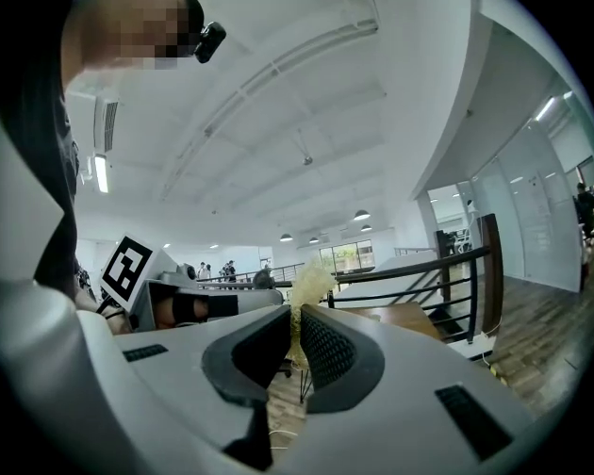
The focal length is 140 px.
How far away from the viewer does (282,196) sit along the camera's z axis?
16.761 feet

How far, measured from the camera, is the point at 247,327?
75mm

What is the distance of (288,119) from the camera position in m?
2.192

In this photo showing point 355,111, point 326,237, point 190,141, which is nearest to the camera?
point 190,141

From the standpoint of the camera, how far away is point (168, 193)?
2.971 metres

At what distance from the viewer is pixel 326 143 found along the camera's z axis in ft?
9.646

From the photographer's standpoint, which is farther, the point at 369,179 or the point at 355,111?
the point at 369,179

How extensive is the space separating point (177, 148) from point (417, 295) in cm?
507.3

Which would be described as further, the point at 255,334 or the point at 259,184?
the point at 259,184

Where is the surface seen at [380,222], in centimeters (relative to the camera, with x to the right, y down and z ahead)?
(413.6, -71.8, 645.2)

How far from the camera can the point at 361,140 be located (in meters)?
2.880

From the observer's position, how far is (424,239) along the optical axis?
2.852 metres

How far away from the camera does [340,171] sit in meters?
4.020

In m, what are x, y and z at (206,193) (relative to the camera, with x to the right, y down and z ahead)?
(-2.830, -1.380, 3.912)

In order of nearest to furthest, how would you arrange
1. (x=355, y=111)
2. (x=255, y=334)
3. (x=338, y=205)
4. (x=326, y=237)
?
(x=255, y=334) → (x=355, y=111) → (x=338, y=205) → (x=326, y=237)

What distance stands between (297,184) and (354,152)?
6.471 ft

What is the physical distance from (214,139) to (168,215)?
3014 millimetres

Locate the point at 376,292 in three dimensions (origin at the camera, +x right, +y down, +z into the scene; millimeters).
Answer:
(1531, 1061, 2433)

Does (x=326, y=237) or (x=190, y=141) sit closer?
(x=190, y=141)

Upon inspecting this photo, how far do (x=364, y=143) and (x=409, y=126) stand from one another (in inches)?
67.72

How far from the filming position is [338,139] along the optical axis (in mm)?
2817

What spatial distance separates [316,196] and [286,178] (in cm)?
168.2

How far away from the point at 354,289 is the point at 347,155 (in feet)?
10.967
